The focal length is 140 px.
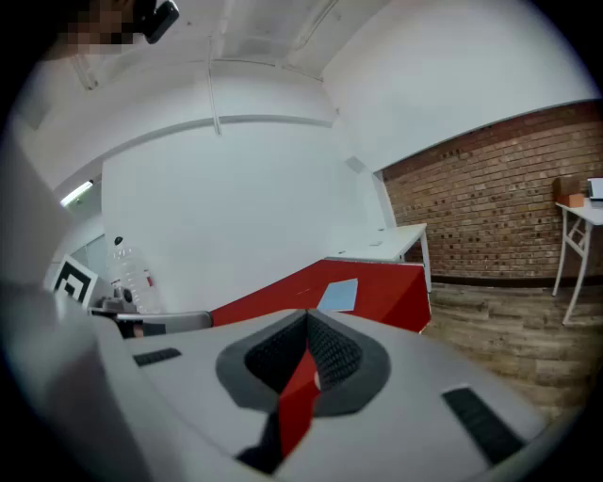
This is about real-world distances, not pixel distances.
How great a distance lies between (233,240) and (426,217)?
186.2cm

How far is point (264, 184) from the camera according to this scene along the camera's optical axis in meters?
1.05

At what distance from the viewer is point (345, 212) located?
1.42 meters

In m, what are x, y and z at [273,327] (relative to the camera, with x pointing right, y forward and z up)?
(-0.018, 0.075, -0.052)

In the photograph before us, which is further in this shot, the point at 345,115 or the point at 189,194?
the point at 345,115

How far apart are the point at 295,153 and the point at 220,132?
67.9cm

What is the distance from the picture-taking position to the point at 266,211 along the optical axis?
3.415 ft

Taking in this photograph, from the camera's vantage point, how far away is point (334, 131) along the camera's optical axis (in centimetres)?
144.2

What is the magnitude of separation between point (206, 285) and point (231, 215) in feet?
1.66

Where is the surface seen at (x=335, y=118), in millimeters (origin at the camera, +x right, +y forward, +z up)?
(398, 1439, 1530)

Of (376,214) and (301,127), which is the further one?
(376,214)

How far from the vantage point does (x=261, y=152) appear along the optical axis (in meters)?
1.05

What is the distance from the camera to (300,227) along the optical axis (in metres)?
1.17

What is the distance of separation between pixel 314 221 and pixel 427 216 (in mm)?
1241

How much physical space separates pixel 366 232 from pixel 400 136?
42.30 inches

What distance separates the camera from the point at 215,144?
877mm

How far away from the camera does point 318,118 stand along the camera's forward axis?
1306 mm

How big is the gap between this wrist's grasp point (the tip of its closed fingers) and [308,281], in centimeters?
79.8

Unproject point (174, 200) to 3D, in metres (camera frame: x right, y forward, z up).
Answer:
(-0.868, 0.743, 0.270)

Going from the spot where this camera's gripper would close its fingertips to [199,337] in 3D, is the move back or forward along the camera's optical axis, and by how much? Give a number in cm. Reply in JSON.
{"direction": "back", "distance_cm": 5.9}

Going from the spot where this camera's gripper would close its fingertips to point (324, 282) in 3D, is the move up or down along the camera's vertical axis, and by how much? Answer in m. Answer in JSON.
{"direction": "down", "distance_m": 0.190}

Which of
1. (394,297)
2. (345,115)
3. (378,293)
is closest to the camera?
(394,297)

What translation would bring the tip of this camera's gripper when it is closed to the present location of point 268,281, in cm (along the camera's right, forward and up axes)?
(-25.9, 90.5, -25.7)

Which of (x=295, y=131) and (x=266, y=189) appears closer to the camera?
(x=266, y=189)

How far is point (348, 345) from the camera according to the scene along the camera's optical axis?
0.202ft

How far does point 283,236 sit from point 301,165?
27.00 inches

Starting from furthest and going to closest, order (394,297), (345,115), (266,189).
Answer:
(345,115) > (266,189) > (394,297)
